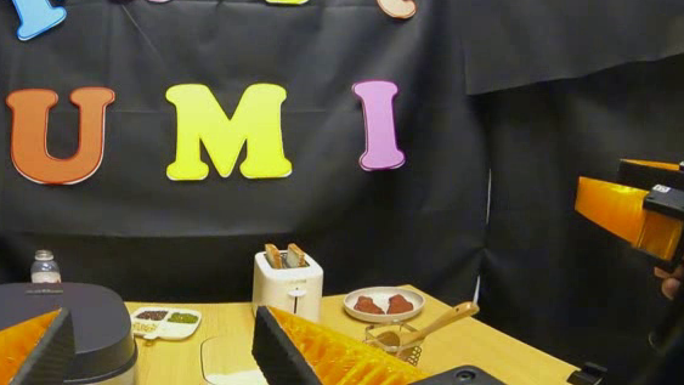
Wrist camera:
**Camera distance of the point at 29,156?**
750 millimetres

**Camera distance of the point at 282,295?**
711 millimetres

**Camera distance of the shut rice cooker at 101,339?**
328 millimetres

**Camera distance of the point at 181,222?**
948 millimetres

**Camera distance of the point at 283,112?**
1048 millimetres

